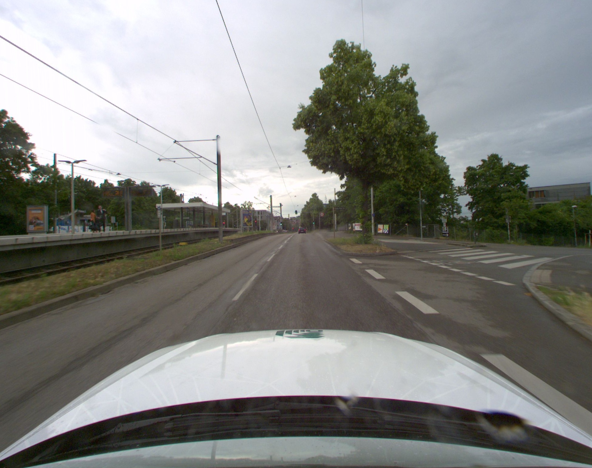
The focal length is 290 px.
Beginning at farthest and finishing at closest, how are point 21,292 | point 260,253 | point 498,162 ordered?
point 498,162
point 260,253
point 21,292

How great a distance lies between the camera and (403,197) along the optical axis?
33181 millimetres

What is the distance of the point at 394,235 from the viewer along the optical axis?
33975 millimetres

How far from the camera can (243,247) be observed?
1992 cm

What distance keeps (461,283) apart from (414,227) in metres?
30.8

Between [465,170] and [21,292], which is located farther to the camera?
[465,170]

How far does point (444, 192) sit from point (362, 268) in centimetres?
3091

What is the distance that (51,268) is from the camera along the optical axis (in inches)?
405

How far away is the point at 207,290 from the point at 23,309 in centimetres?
314

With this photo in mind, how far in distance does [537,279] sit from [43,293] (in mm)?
11086

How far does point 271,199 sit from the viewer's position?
55498 millimetres

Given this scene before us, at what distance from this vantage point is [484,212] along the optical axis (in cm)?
3961

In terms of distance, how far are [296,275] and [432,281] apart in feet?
11.4

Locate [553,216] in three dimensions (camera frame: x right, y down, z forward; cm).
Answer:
(3322, -227, 3725)

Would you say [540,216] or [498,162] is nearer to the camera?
[540,216]

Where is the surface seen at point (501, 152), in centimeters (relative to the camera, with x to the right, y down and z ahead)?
(2987, -1170, 4151)

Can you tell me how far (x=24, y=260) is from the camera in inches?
425

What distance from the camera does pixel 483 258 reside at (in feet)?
39.1

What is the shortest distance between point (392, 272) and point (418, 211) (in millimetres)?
28188

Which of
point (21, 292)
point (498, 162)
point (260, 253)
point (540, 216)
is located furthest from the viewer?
point (498, 162)

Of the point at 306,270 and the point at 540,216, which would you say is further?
the point at 540,216

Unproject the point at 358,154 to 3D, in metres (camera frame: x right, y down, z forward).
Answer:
(3.18, -3.98, 14.45)

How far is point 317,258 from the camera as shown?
11898 millimetres
